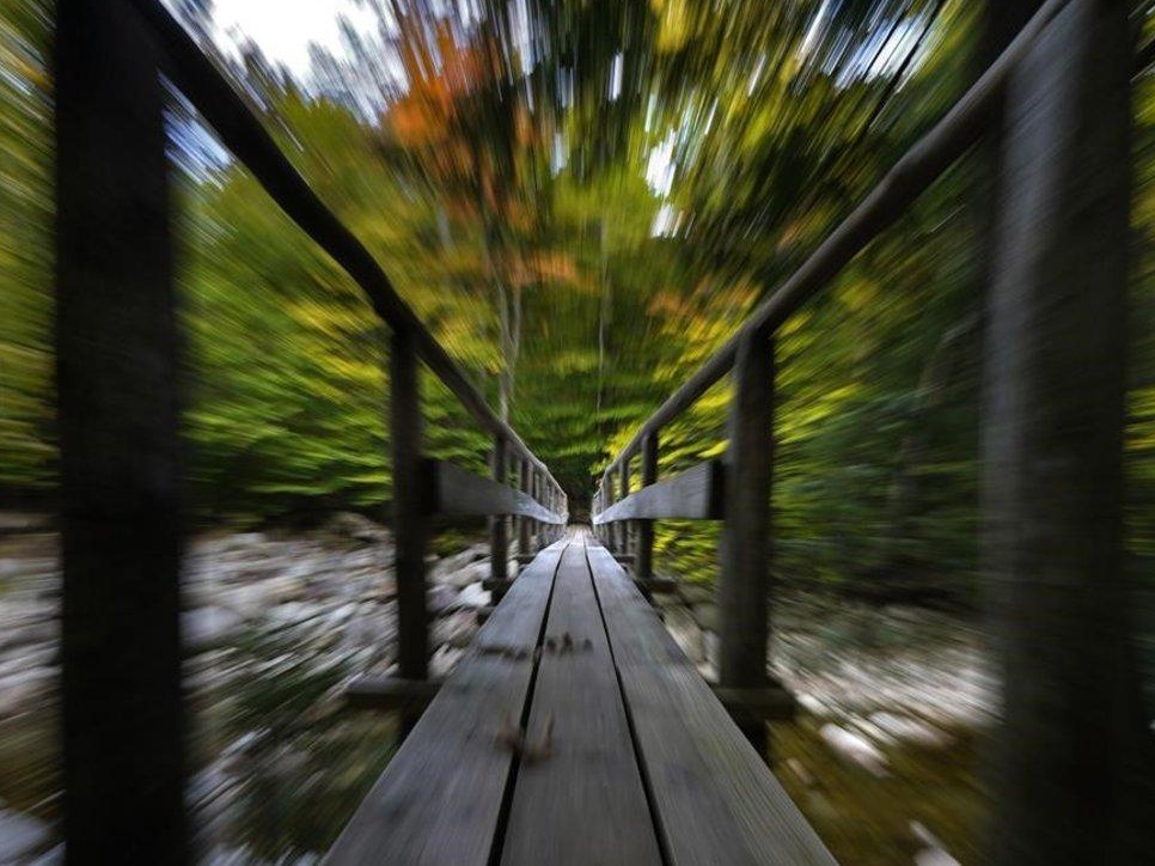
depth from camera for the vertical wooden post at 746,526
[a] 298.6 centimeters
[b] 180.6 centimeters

b

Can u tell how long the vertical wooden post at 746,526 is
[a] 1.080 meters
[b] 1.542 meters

a

